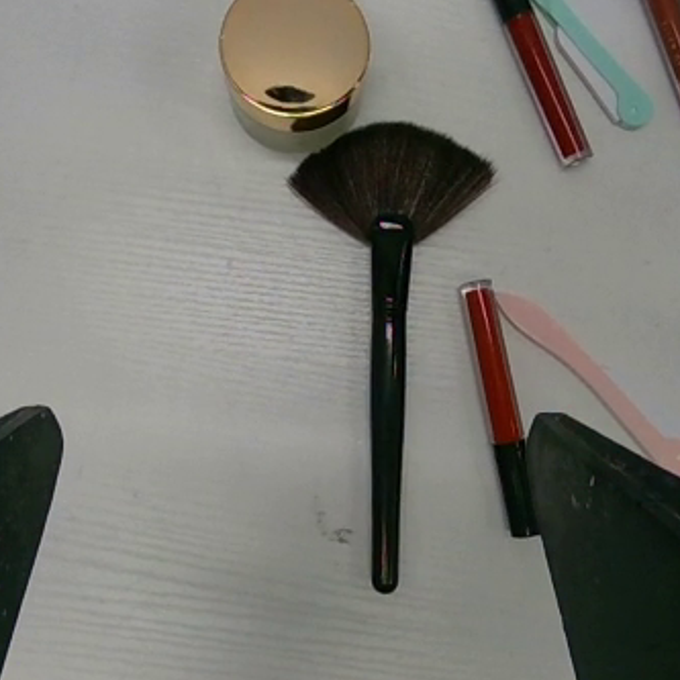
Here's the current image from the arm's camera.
[request] Swiping the teal stick at (x=578, y=27) away from the gripper: left or right, from the camera's view?
a: right
b: left
[reply] a
[request] Of the two upright gridlines in a rule-of-thirds overlay, which one, left or right, is closer to the teal stick at (x=578, y=27)?
a: left
b: right
[reply] b
